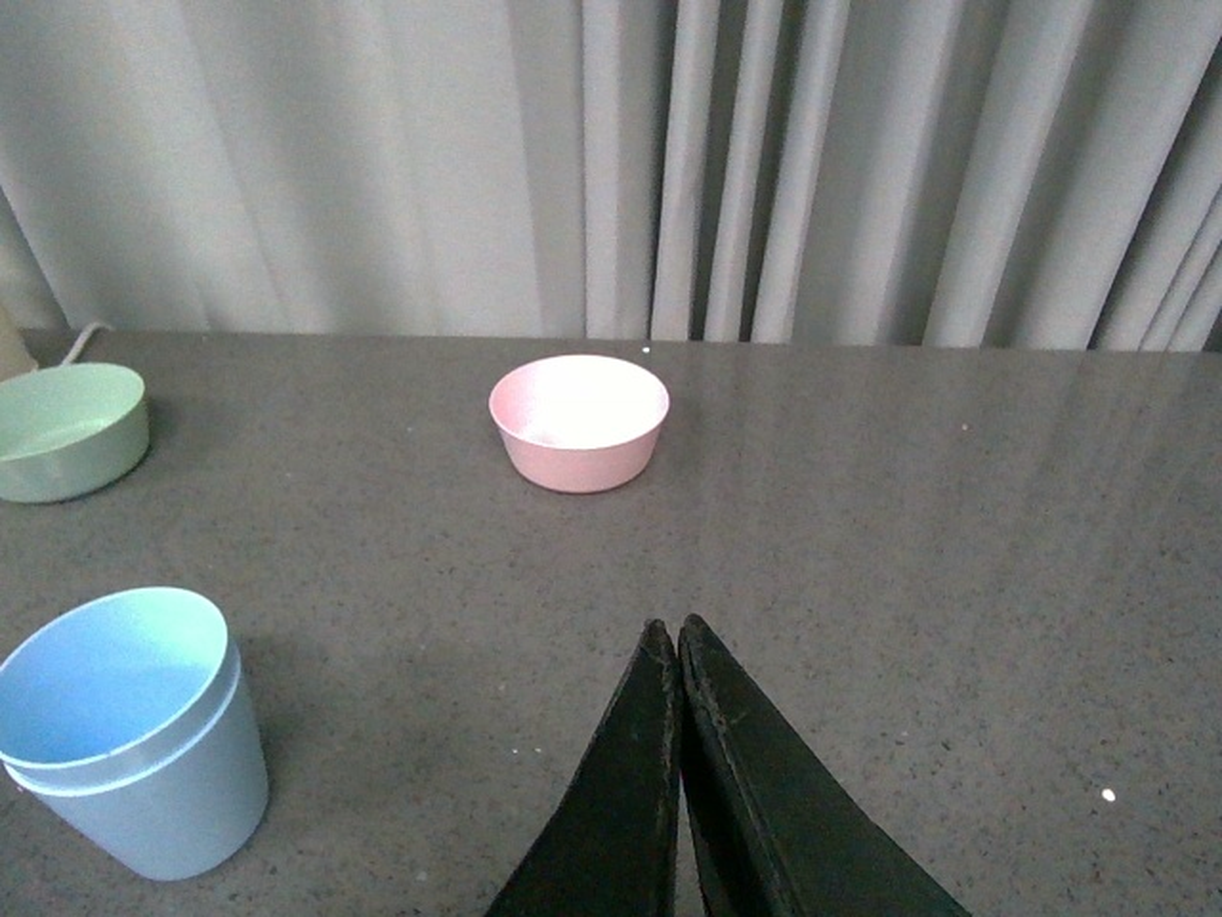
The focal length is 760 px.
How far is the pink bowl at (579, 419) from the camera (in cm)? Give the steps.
Real span ≈ 11.0 cm
Edge pixels: (497, 424), (659, 424)
Span in the image = 659 − 497 = 162 px
Depth = focal length × real span ÷ span in the image = 760 × 11.0 ÷ 162 = 51.6 cm
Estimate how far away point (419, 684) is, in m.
0.37
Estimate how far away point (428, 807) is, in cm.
32.0
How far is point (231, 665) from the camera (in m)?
0.28
